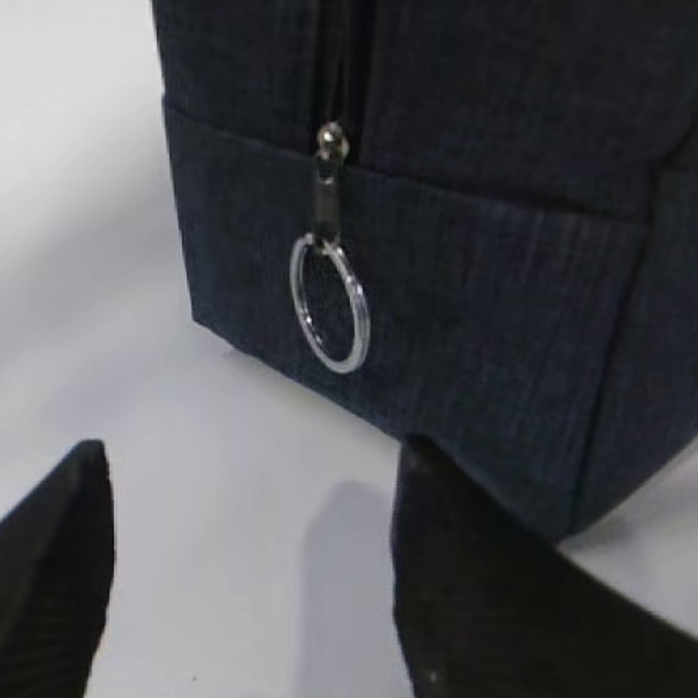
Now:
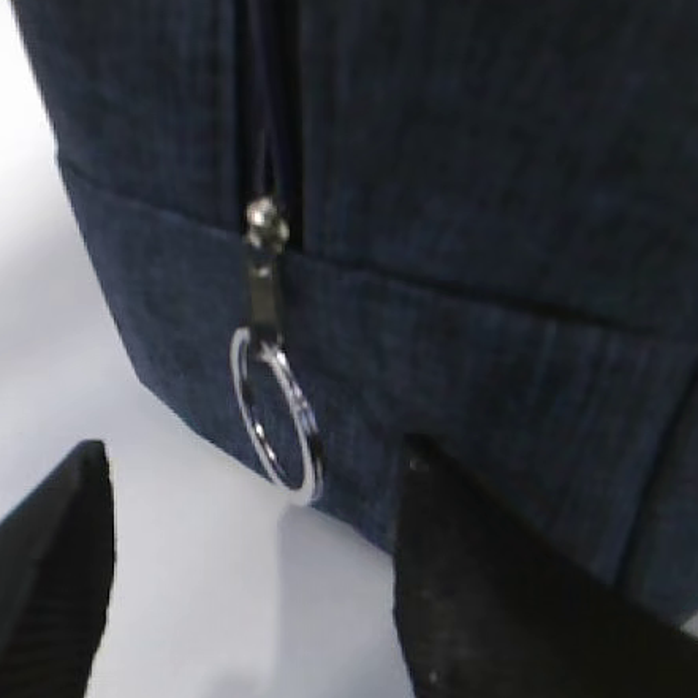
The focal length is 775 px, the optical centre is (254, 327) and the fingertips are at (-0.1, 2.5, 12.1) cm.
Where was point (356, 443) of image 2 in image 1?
[385, 339]
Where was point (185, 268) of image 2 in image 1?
[262, 187]
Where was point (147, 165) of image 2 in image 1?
[240, 101]
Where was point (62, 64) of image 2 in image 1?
[183, 20]
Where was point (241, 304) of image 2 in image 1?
[305, 215]
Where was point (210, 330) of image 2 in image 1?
[274, 245]
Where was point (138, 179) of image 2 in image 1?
[231, 114]
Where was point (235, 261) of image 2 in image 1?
[304, 177]
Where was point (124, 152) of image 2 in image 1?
[222, 91]
